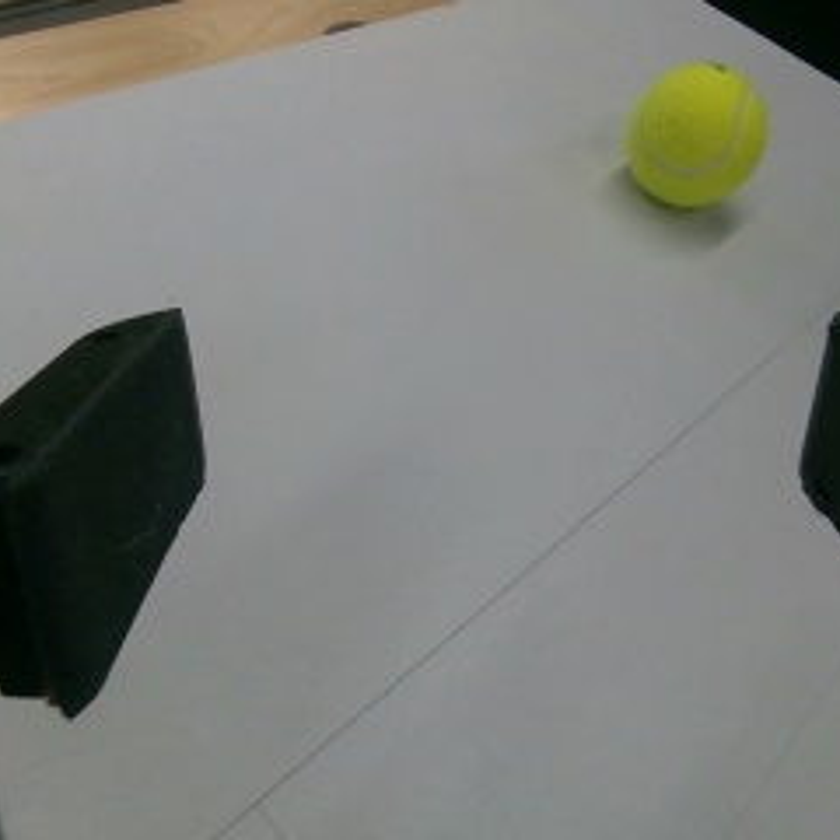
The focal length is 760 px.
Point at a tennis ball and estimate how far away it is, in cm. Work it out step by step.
Location: (698, 120)
Edge pixels: (650, 88), (741, 179)
Apparent size = √((741 − 650)² + (179 − 88)²) = 129 px
Actual size ≈ 6.1 cm
Distance = focal length × actual size ÷ apparent size = 760 × 6.1 ÷ 129 = 35.9 cm
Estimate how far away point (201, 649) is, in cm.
21.1
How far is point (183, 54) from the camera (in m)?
0.43
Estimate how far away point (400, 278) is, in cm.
31.9
